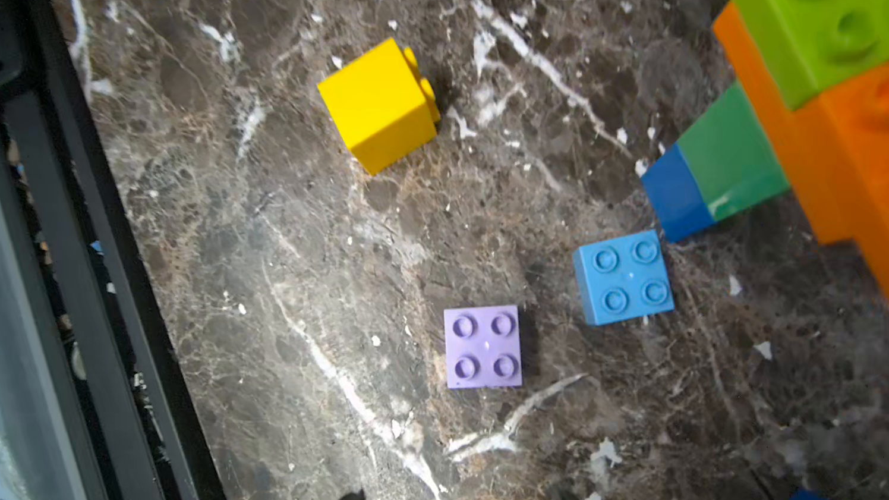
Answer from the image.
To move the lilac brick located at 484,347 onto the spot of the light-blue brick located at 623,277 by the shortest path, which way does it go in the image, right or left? right
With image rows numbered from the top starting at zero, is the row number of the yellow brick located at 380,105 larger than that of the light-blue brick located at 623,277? no
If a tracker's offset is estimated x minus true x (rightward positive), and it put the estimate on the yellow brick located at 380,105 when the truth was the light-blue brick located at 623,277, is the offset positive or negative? negative
